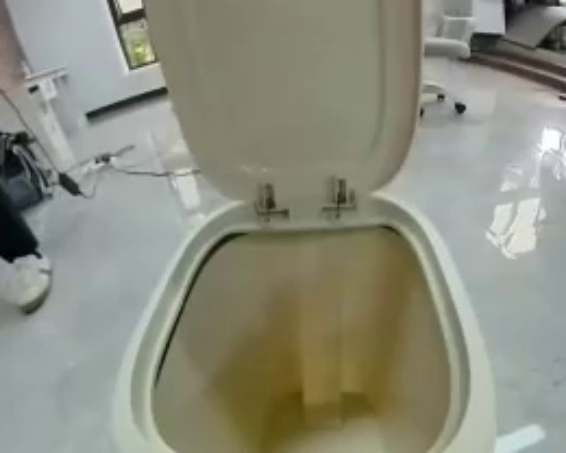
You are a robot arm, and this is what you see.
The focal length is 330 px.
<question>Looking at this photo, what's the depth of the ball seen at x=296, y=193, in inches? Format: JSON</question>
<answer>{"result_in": null}</answer>
